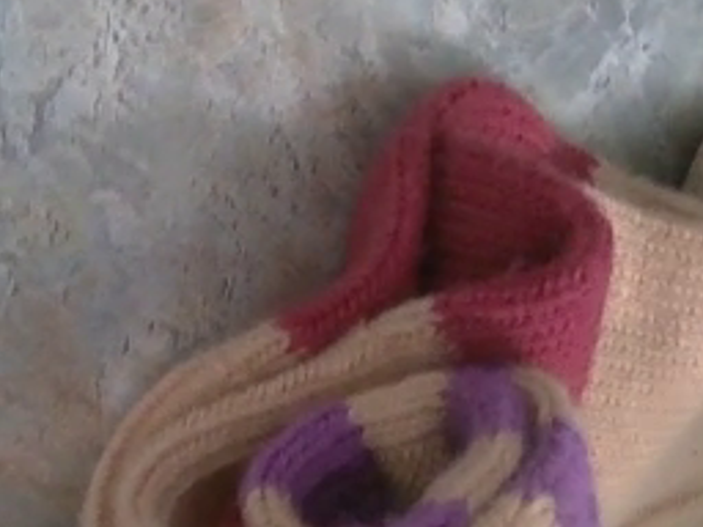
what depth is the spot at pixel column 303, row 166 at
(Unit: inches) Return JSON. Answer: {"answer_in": 4}
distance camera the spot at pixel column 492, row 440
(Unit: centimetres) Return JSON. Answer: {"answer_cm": 9}
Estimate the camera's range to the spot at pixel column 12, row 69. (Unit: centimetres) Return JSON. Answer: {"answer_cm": 9}
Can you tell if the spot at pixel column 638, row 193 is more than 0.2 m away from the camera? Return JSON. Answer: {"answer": false}
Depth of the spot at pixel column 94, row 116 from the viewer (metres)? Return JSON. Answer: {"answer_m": 0.09}
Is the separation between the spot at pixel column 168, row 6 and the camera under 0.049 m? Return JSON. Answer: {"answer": false}
